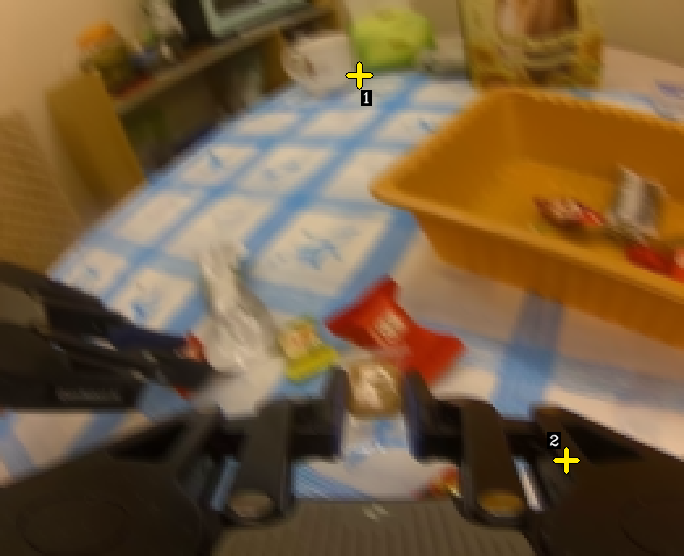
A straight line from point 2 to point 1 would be 71.1 centimetres long.
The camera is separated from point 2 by 6.3 centimetres.
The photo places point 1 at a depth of 66.7 centimetres.
